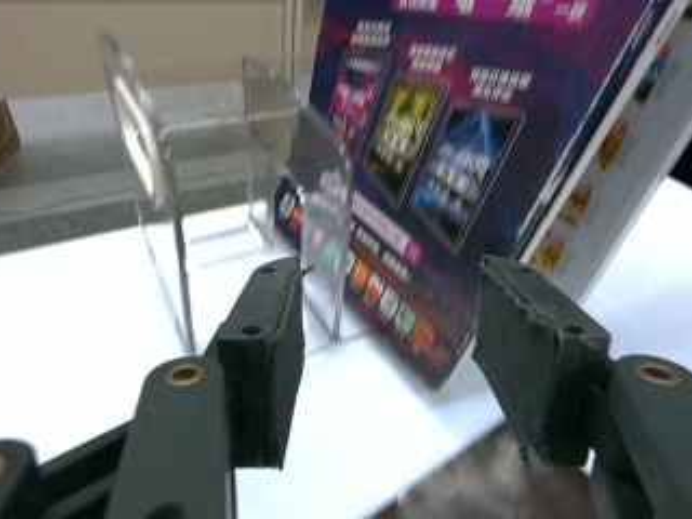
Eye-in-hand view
<question>Find the distance between the spot at pixel 158,312 and the camera. Measure in cm.</question>
<answer>29.6 cm.</answer>
<question>Work out which of the spot at pixel 284,219 and the spot at pixel 448,122 is closer to the camera.</question>
<answer>The spot at pixel 448,122.</answer>
<question>Between the spot at pixel 98,104 and the spot at pixel 388,305, what's closest to the camera?</question>
<answer>The spot at pixel 388,305.</answer>
<question>What's the camera's distance to the spot at pixel 269,122 in cm?</question>
<answer>27.1 cm.</answer>
<question>How much distance separates the camera from the spot at pixel 429,414 in cm?</question>
<answer>25.8 cm.</answer>
<question>What distance separates the spot at pixel 269,122 from the spot at pixel 388,305 in cm?</question>
<answer>12.7 cm.</answer>
